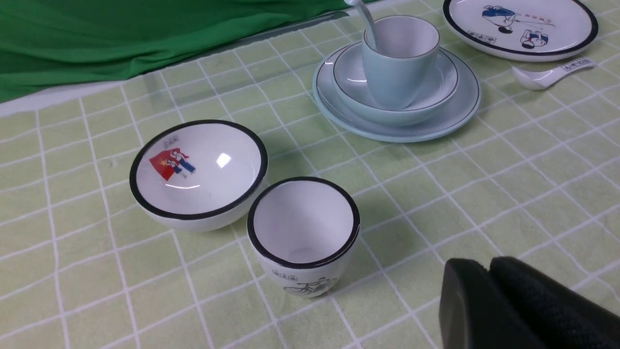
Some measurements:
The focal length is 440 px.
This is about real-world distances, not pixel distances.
As the crow flies, point column 17, row 250 to point column 92, row 198 is 72 mm.
As far as I can tell, point column 230, row 291 is 341 mm from the camera.
Seen from the camera, point column 44, row 16 lies at a depth of 473 mm.
Measured from the camera, point column 138, row 146 is 447 mm away.
Relative to the camera, point column 500, row 190 sits at a depth of 402 mm.
